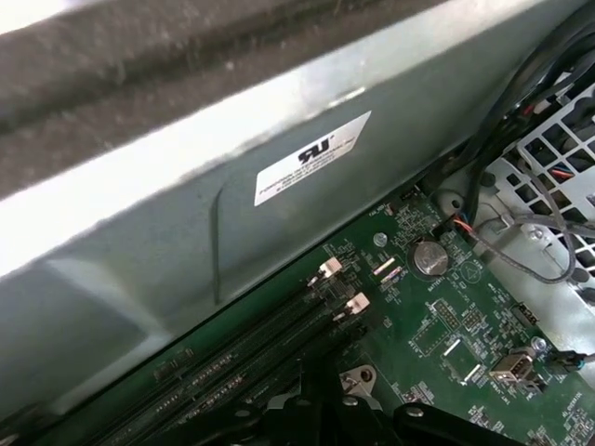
Question: Next, the distance between the grey case wall at pixel [140, 280] and the round coin battery at pixel [429, 257].
Answer: 155mm

Question: closer one? the round coin battery at pixel [429, 257] / the grey case wall at pixel [140, 280]
Answer: the grey case wall

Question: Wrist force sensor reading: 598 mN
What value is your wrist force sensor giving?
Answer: 598 mN

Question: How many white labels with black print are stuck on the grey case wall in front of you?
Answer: Just one

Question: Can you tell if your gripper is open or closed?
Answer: I can't tell for sure, because only a dark shape is visible at the bottom edge of my view.

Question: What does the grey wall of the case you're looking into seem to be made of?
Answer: It seems to be made of sheet metal.

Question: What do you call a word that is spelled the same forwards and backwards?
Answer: It is called a palindrome.

